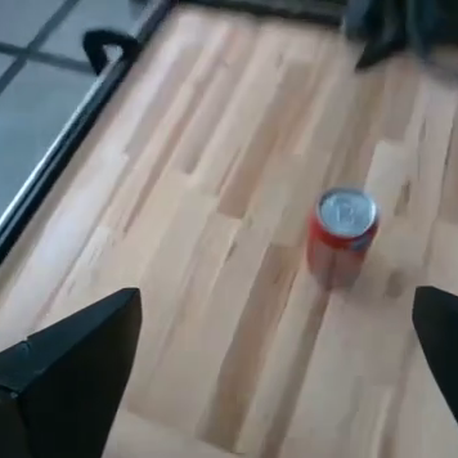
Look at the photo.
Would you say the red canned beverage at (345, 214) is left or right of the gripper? right
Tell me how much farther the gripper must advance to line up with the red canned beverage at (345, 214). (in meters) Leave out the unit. 0.269
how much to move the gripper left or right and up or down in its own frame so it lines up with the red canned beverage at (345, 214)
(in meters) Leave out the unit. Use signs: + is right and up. 0.082, -0.057
